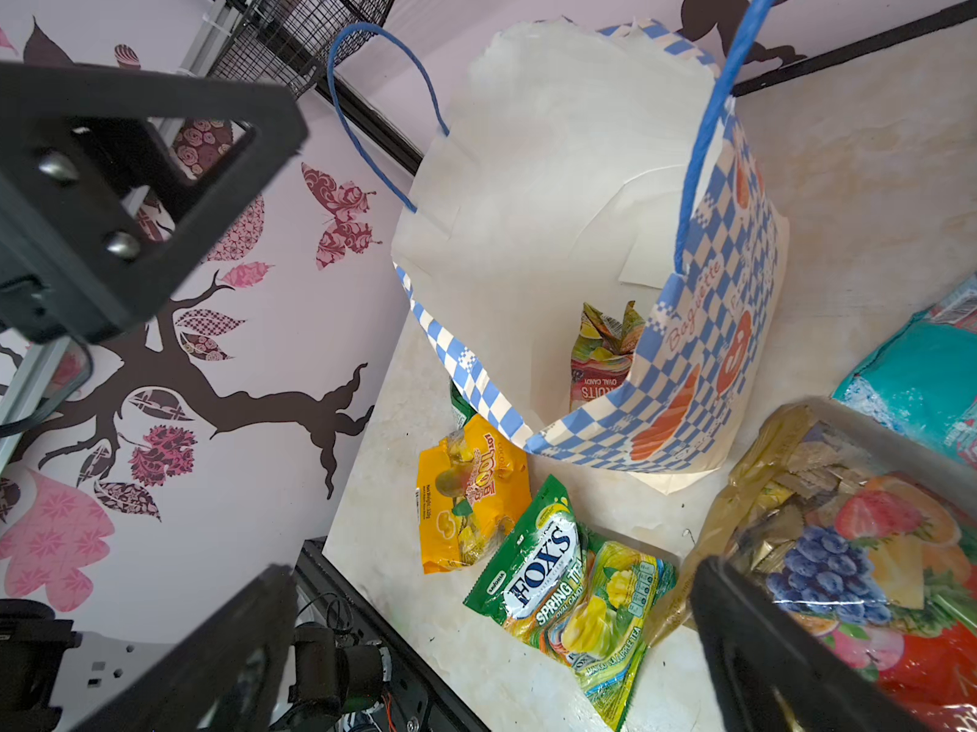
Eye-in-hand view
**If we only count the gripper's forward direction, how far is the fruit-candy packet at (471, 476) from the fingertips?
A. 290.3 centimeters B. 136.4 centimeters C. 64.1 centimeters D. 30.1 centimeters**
D

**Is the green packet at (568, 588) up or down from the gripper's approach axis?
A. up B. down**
B

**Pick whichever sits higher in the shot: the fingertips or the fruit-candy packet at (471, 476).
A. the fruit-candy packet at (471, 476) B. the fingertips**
A

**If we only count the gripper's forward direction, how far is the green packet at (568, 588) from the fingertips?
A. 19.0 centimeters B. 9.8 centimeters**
A

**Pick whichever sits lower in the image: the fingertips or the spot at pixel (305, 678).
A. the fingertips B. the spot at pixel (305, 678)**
B

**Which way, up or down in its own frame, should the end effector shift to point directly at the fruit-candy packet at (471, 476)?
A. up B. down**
B

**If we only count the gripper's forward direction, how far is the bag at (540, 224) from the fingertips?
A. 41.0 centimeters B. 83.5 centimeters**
A

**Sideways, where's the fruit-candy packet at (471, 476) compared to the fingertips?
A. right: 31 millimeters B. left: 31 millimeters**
B

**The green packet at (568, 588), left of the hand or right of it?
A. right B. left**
A

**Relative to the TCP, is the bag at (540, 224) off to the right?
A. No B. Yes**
B

